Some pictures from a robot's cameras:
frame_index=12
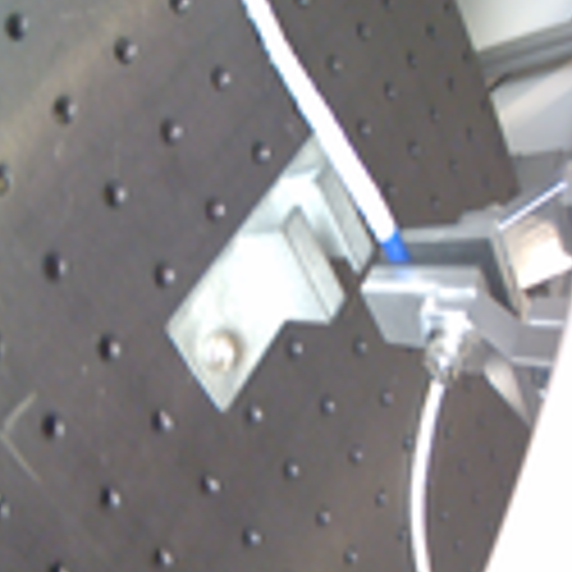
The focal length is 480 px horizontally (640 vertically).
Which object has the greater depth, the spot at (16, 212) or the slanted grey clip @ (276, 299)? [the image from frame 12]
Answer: The farther one is the slanted grey clip @ (276, 299).
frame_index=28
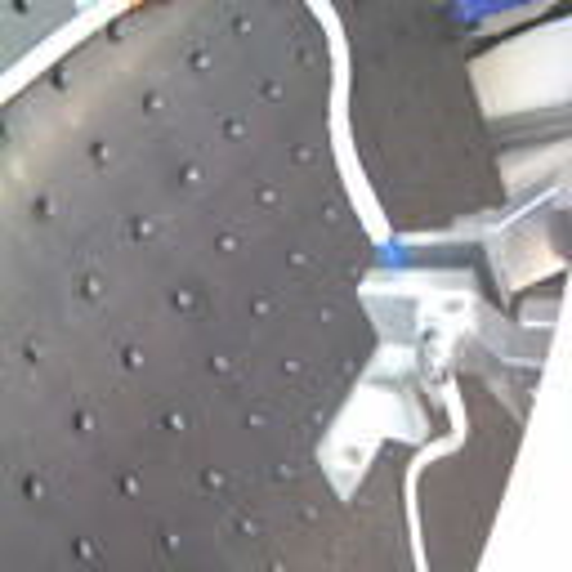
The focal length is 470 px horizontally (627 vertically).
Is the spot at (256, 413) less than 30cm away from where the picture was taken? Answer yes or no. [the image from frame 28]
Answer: Yes.
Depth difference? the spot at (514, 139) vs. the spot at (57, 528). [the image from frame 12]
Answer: 91.7cm.
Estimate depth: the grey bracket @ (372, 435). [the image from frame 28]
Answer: The depth is 23.2cm.
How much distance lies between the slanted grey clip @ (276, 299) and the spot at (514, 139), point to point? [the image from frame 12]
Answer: ~106.6cm
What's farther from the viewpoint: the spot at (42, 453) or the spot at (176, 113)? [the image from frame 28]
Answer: The farther one is the spot at (176, 113).
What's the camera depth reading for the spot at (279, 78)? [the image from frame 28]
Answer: 20.0cm from the camera.
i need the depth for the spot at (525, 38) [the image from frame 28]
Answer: I'd estimate 92.6cm.
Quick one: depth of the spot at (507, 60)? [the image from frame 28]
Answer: About 96.7cm from the camera.
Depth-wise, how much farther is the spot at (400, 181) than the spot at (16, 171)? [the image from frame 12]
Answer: Estimated 9.6cm.
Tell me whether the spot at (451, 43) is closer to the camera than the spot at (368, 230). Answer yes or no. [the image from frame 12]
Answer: No.
